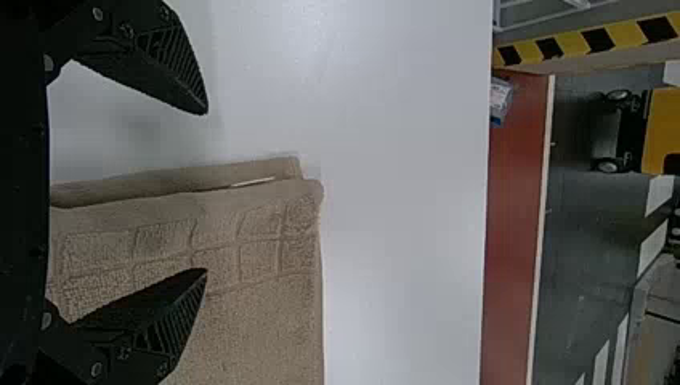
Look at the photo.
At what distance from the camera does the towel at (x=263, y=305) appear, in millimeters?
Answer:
255
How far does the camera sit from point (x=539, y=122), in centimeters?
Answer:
248.1
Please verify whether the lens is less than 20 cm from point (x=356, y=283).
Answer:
No
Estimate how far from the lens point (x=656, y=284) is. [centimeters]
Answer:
576.8
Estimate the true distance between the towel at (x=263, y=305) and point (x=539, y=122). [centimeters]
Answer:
274.1
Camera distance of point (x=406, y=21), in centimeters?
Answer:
29.8
